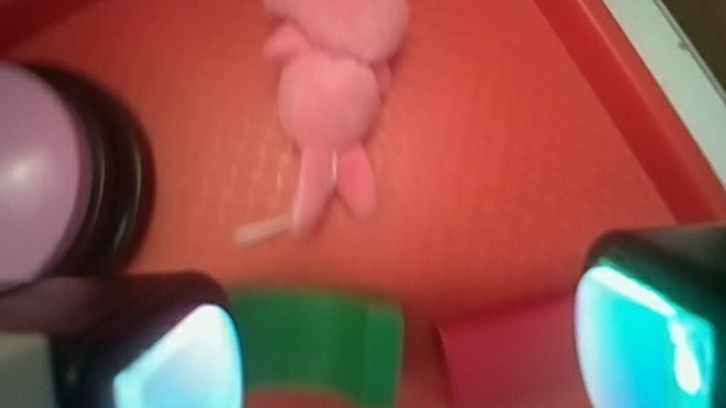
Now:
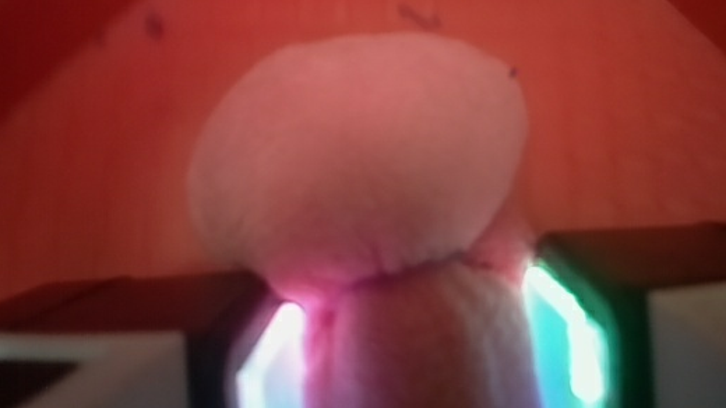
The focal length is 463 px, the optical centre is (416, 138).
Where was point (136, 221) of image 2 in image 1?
[254, 4]
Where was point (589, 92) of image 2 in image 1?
[465, 3]
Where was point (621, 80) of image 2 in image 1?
[481, 2]
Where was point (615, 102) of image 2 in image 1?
[475, 11]
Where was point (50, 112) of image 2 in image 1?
out of view
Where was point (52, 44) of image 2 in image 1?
out of view
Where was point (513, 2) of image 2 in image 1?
out of view
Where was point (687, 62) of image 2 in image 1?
[515, 3]
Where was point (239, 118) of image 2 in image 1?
out of view
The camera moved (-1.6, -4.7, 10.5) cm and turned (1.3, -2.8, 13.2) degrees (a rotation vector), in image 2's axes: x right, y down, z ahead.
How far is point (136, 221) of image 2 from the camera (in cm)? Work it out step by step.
In image 1: (254, 4)
Lens distortion: too large to triangulate
Estimated depth ≈ 7.6 cm
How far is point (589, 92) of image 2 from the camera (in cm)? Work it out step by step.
In image 1: (465, 3)
Lens distortion: small
Corrected for the turn = (465, 3) rotated by (-1.3, 2.8, -13.2) degrees = (456, 3)
Disparity in x = 456 - 589 = -133 px
Pixels from centre = 456 - 416 = 40 px
Depth = (focal length * move right - pixels from centre * move ahead) / disparity = (463 * (-1.6) - 40 * 10.5) / (-133) = (-740.8 - 420) / (-133) = -1160.8 / (-133) = 8.7 cm
